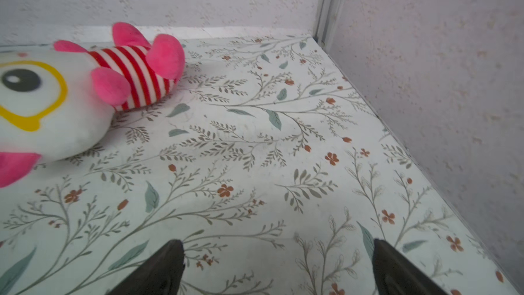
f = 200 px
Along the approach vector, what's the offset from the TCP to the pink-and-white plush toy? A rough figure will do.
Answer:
0.11 m.
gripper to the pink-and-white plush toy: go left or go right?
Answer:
Left.
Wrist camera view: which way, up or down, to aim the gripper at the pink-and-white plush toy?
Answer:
Up.
